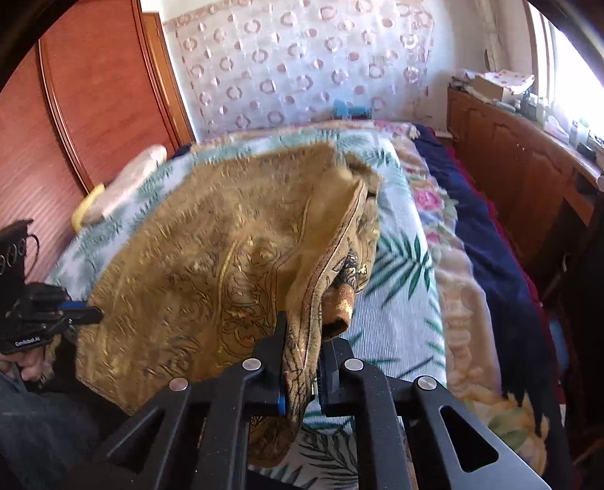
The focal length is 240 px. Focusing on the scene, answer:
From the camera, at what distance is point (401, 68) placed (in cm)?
146.8

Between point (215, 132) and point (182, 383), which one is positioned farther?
point (215, 132)

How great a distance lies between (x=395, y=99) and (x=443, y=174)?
130.4 cm

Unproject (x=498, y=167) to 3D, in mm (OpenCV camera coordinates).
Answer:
(1207, -503, 1050)

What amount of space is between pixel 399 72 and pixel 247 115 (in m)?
1.432

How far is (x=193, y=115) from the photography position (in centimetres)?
202.7

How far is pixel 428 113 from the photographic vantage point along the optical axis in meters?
1.703

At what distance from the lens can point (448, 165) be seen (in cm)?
89.8

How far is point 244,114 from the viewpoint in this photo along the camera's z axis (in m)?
1.997

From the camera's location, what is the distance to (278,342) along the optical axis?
0.090m

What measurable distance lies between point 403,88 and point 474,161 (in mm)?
856

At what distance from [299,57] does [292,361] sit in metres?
2.198

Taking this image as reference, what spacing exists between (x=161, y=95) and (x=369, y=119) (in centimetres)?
154.4

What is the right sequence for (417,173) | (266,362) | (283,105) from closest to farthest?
(266,362) → (417,173) → (283,105)

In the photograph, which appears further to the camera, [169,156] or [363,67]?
[363,67]

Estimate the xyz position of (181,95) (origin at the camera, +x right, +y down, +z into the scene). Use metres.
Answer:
(-1.203, -1.532, 1.854)

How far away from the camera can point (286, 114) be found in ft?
6.432

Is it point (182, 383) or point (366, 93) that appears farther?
point (366, 93)

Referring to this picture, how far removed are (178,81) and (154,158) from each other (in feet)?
6.511

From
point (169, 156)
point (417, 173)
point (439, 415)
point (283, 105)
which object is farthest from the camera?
point (283, 105)

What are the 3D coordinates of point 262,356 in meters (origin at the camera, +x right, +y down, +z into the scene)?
(-0.015, 0.042, 0.082)

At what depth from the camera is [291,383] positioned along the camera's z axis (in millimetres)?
75

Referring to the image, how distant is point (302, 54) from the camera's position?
153.9cm
